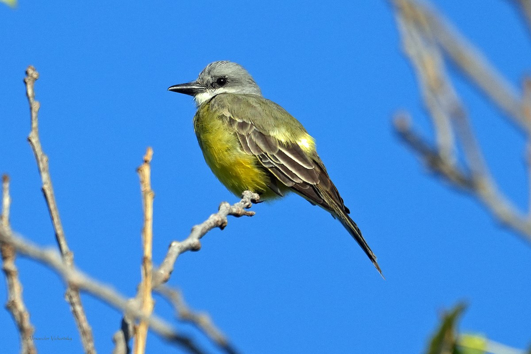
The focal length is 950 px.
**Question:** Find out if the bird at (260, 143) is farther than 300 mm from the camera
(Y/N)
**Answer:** Y

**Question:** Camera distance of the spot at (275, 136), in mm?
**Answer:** 672 mm

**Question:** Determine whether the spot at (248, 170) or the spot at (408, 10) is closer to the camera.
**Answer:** the spot at (408, 10)

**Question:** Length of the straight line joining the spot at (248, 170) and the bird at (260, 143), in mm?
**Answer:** 22 mm

